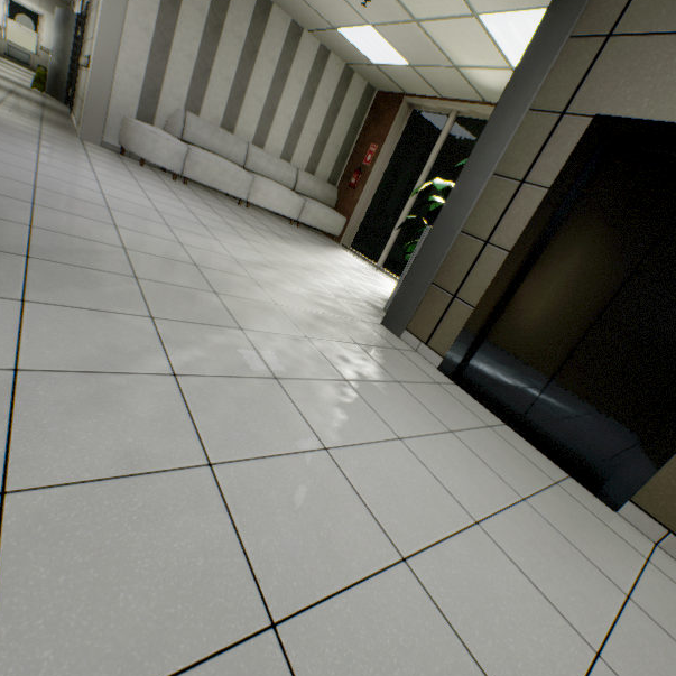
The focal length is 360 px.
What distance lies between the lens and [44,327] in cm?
141

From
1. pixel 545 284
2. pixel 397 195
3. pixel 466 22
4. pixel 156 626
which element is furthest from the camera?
pixel 397 195

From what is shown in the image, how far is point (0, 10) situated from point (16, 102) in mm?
16670

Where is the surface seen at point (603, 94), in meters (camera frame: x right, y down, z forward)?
(1.81, -1.65, 2.47)

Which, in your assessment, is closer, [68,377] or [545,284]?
[68,377]

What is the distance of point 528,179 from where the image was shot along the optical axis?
278 centimetres

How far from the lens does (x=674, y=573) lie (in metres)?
1.84

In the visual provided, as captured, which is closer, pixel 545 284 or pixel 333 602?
pixel 333 602

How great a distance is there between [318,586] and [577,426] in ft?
7.47

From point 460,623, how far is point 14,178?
3.94m

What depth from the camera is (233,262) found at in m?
3.34

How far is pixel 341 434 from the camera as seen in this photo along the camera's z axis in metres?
1.65

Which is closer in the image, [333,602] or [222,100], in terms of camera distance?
[333,602]

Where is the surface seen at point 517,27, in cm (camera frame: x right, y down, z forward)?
(196, -338, 397)

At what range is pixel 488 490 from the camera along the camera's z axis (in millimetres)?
1767

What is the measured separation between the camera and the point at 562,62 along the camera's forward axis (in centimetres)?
269

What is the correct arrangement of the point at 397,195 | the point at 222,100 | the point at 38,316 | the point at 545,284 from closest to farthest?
the point at 38,316 < the point at 545,284 < the point at 222,100 < the point at 397,195

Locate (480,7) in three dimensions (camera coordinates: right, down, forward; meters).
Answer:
(1.54, -3.58, 3.94)

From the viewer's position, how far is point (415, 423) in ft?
6.78

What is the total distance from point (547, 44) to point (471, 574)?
3.58 m

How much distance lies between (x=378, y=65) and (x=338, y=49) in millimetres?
878

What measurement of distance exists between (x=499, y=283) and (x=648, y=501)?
5.44 feet

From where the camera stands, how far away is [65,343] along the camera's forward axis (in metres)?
1.38
